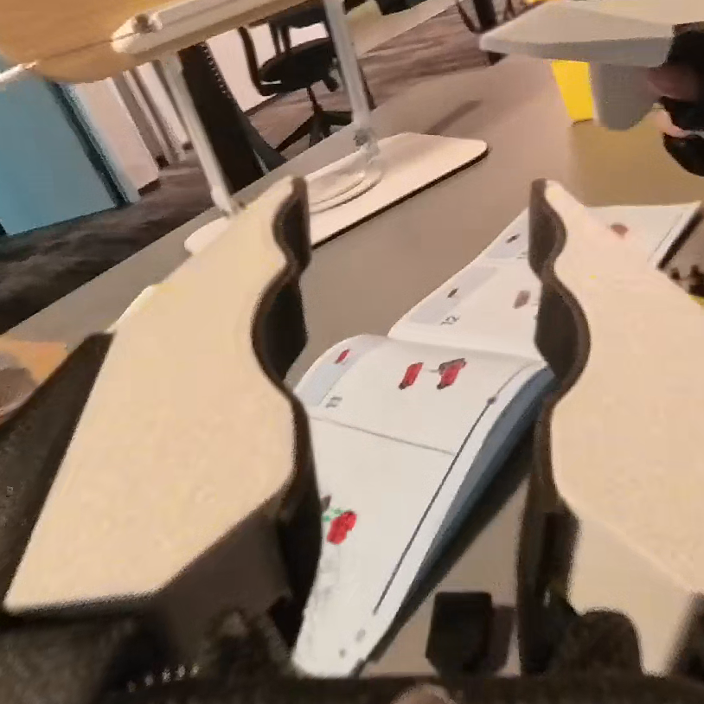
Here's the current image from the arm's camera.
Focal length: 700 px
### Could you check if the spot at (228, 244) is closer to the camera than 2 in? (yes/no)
No

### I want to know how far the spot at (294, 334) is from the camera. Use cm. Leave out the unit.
10.8

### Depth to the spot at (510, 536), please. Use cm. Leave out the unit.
21.3

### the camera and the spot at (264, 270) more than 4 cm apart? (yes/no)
Yes

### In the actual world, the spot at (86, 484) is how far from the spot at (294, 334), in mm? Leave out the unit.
38

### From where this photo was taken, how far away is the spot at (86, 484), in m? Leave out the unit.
0.079

